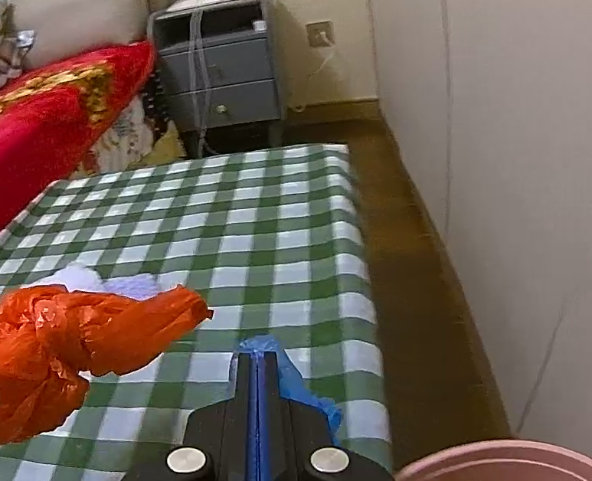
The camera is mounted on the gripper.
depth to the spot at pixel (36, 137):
705 millimeters
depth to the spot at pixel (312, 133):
1608 millimeters
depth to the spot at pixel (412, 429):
646 millimeters
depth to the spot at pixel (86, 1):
1158 millimeters
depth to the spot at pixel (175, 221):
555 millimeters
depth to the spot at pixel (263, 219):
532 millimeters
